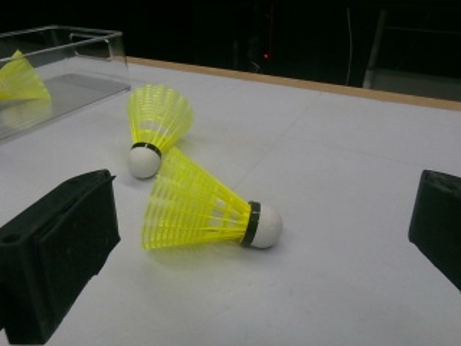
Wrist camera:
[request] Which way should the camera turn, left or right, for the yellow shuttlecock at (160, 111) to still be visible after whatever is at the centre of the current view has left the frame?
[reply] left
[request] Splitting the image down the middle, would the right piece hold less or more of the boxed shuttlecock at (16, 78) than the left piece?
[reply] less
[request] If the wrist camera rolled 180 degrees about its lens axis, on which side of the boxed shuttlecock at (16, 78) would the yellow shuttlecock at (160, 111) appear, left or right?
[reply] left
